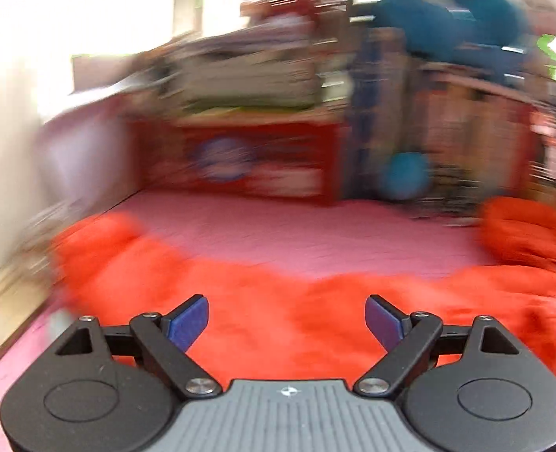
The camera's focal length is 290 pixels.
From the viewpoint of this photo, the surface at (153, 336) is 8.1 cm away.
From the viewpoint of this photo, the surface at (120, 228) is 24.5 cm away.
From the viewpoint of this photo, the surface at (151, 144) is 46.8 cm away.
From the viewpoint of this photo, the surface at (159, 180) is 50.1 cm away.
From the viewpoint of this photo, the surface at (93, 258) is 21.1 cm away.
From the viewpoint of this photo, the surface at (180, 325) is 10.1 cm away.
